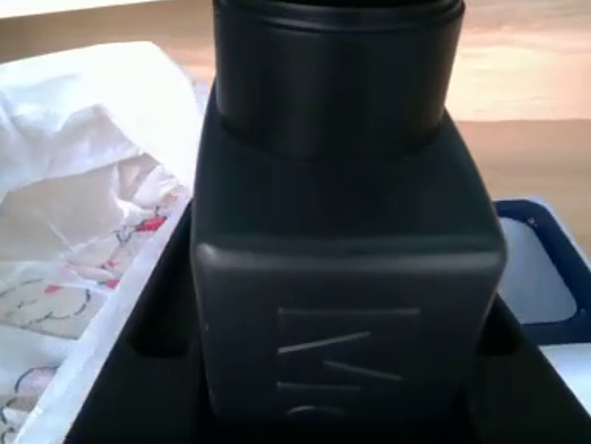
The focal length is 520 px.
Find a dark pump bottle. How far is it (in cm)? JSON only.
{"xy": [351, 252], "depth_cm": 5.5}
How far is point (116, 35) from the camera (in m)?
0.613
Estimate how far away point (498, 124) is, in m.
0.532
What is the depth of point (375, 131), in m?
0.062
